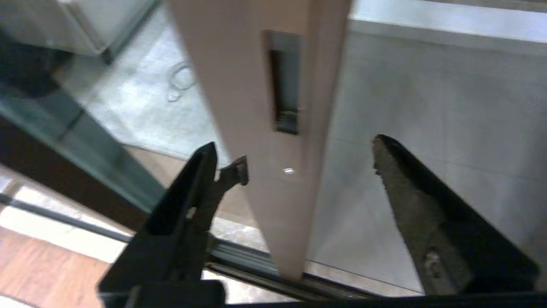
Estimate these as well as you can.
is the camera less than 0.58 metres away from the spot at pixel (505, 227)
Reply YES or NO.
NO.
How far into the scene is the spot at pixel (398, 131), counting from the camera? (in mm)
1399 millimetres.
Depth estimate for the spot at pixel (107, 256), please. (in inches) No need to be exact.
43 inches.
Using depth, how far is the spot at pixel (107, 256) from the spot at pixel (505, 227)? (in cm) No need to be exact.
169 centimetres.
